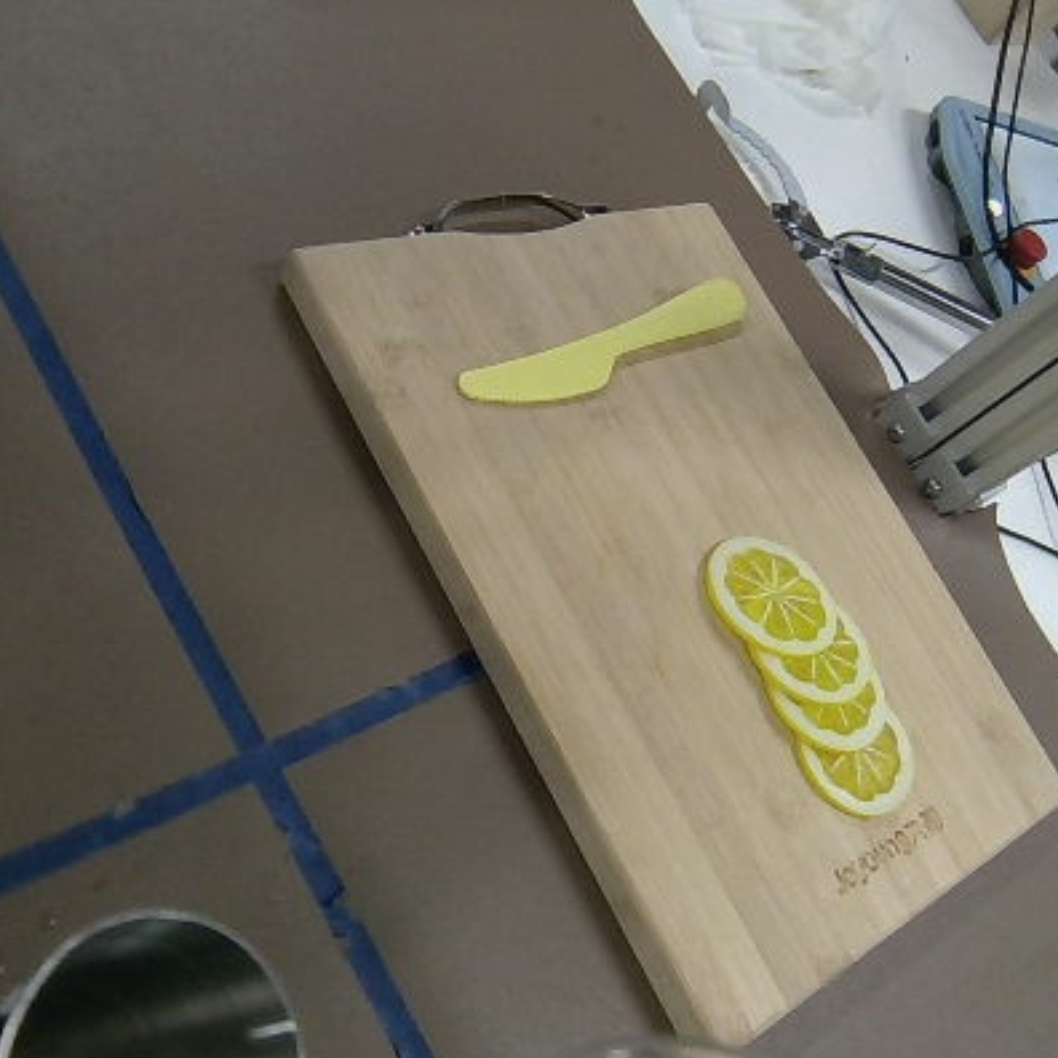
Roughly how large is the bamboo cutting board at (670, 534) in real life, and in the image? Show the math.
True size ~ 32.1 cm
Opposite edges: (511, 235), (883, 933)
Size in the image = sqrt((883 - 511)**2 + (933 - 235)**2) = 791 px
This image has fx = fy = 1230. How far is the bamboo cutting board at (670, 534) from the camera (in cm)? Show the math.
Depth = focal length * true size / size in the image = 1230 * 32.1 / 791 = 49.9 cm
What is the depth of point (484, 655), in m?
0.443
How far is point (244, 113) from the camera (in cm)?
50.6
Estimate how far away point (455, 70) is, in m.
0.584
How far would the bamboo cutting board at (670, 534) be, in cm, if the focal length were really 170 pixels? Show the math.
Depth = focal length * true size / size in the image = 170 * 32.1 / 791 = 6.9 cm
